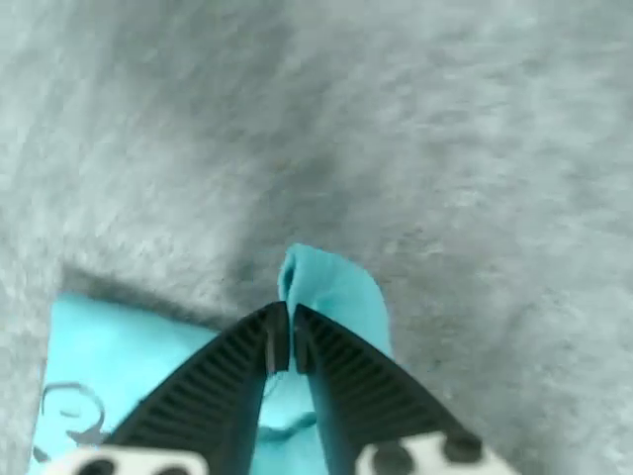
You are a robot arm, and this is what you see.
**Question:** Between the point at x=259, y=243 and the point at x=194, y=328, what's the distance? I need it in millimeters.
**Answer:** They're about 49 mm apart.

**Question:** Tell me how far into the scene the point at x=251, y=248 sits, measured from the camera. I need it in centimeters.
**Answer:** Approximately 17 cm.

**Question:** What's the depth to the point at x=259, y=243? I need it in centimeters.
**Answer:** Around 17 cm.

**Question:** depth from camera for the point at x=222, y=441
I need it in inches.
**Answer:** 3 in or so.

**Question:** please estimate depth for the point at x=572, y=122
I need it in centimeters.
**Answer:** Depth: 14 cm.

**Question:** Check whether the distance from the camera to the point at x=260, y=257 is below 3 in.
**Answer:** No

